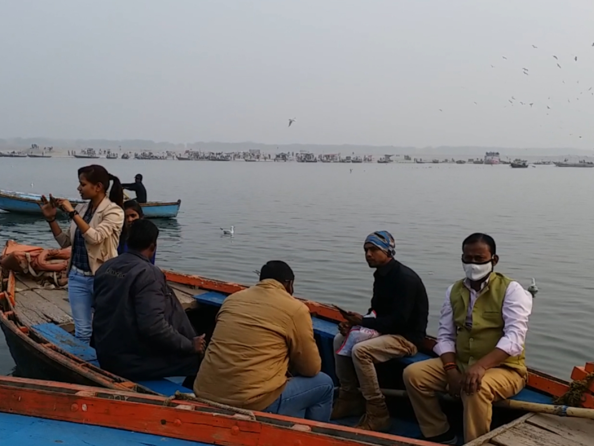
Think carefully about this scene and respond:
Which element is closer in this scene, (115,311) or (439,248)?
(115,311)

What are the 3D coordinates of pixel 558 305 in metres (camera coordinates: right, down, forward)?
(5.55, 1.76, 12.52)

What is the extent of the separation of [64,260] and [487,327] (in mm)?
6504

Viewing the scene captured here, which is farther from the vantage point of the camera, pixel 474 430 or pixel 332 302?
pixel 332 302

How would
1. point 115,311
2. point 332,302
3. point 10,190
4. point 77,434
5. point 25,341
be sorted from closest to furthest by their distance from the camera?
point 77,434
point 115,311
point 25,341
point 332,302
point 10,190

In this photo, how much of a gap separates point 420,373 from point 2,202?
25.2 meters

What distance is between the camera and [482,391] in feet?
12.8

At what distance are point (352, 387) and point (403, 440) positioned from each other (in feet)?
6.23

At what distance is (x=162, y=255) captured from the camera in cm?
1808

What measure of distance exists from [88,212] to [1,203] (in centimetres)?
2270

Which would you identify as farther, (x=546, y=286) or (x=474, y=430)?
(x=546, y=286)

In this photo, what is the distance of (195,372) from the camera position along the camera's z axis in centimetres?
463

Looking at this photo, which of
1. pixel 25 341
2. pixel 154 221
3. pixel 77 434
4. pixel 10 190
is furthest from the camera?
pixel 10 190

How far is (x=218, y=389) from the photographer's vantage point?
378 cm

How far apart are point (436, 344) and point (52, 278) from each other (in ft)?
19.8

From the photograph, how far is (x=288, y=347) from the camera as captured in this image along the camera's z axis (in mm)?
3830

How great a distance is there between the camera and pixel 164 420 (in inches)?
138

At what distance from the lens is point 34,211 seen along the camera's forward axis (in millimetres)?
25187

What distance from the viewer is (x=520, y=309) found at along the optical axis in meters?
4.04

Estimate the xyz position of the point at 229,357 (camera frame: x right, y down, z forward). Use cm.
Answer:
(-43, 86, 371)

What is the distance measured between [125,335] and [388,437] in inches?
84.2

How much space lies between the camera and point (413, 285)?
4771mm

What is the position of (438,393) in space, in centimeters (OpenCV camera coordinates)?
(109, 132, 452)
